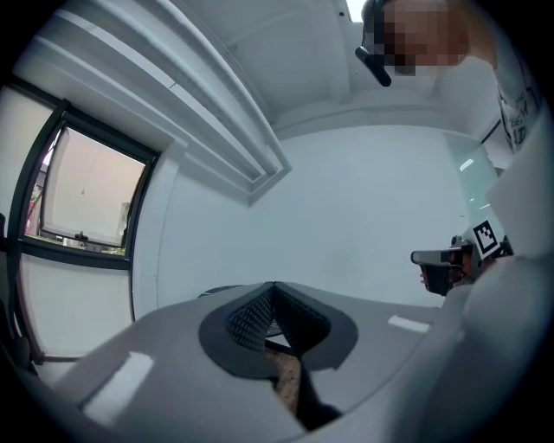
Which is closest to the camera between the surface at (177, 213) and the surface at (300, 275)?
The surface at (177, 213).

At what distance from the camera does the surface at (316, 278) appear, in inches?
43.2 inches.

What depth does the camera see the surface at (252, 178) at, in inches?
64.3 inches.

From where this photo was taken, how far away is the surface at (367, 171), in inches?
42.8 inches.

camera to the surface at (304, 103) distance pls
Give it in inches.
66.9 inches.

